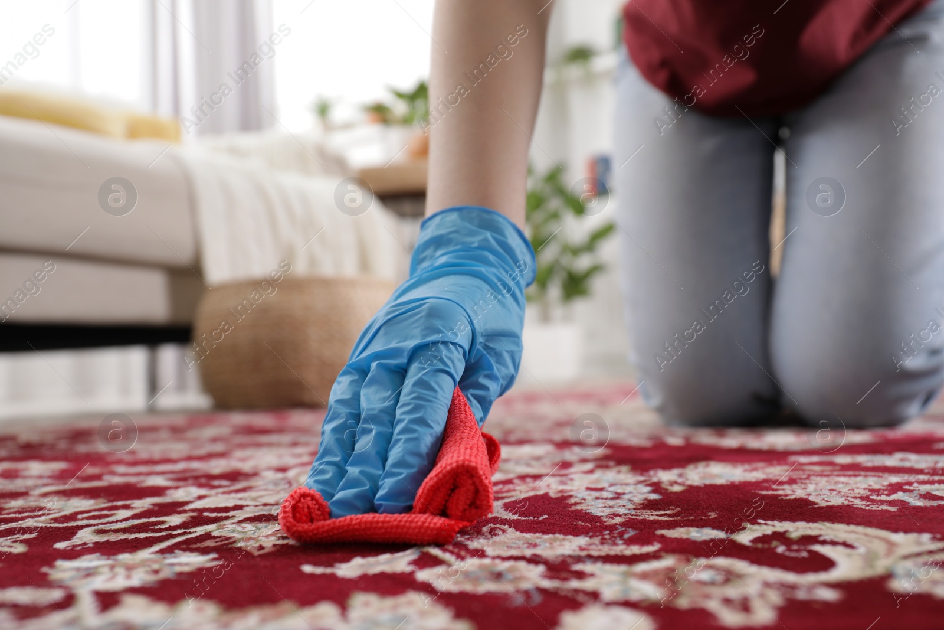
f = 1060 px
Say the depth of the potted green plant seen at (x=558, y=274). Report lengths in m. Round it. approximately 2.6 m
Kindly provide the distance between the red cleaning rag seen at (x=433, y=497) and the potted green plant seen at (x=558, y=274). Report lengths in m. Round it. approximately 2.0 m
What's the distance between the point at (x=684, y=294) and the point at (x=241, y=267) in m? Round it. approximately 0.8 m
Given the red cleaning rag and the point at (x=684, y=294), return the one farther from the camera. the point at (x=684, y=294)
